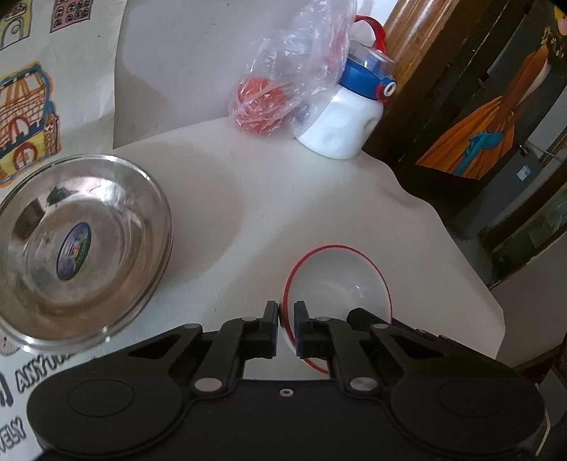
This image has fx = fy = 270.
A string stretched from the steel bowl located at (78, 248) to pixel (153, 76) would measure 18.3 cm.
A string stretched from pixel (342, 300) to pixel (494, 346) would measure 28.7 cm.
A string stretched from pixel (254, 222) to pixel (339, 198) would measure 11.5 cm.
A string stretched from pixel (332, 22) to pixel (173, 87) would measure 18.5 cm.
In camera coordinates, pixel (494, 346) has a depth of 26.6 cm.
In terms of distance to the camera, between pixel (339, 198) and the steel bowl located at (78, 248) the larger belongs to pixel (339, 198).
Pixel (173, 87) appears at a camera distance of 23.5 cm.
